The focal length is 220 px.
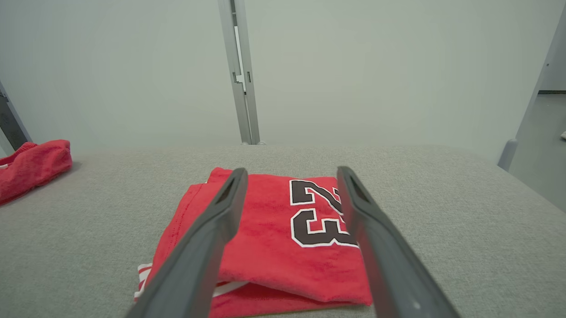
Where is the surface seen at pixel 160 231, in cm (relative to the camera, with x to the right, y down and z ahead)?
(-15.9, 9.4, 28.9)

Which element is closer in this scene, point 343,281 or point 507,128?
point 343,281

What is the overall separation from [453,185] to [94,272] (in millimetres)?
499

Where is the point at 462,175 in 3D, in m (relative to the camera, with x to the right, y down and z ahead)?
(0.303, 0.028, 0.370)

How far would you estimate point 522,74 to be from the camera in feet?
2.223

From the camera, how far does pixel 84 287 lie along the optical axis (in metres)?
0.232

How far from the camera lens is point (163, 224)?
0.979 ft

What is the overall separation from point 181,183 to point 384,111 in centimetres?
69.5

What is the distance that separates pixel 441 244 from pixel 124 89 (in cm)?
104.2

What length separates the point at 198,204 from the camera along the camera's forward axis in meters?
0.276

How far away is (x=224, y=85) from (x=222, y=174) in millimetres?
554

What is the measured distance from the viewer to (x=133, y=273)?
0.795 ft

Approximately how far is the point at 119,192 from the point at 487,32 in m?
1.032

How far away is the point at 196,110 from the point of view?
85.0 cm

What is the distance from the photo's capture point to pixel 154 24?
0.723 meters

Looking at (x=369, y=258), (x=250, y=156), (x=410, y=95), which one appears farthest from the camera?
(x=410, y=95)

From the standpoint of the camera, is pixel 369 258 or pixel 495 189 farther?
pixel 495 189

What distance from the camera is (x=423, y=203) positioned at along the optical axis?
309 millimetres

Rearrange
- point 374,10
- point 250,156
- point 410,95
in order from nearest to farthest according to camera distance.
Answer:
1. point 250,156
2. point 374,10
3. point 410,95

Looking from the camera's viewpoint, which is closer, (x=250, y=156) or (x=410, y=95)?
(x=250, y=156)

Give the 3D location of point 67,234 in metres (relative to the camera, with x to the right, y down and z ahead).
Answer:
(-0.296, 0.104, 0.297)

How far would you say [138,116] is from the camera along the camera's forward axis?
2.895 ft

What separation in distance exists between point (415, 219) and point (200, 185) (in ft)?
0.952
